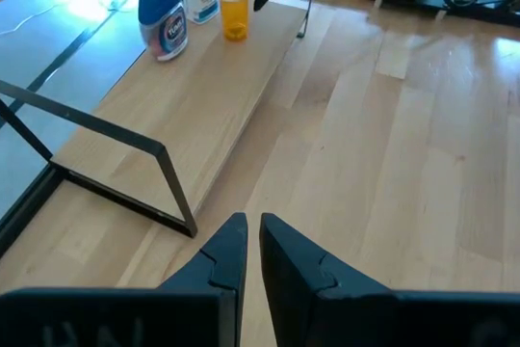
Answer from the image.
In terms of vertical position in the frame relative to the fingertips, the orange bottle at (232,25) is further up.
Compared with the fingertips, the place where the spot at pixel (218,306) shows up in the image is lower.
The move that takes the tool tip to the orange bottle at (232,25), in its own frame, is 0.00 m left, 0.11 m up and 0.43 m forward.
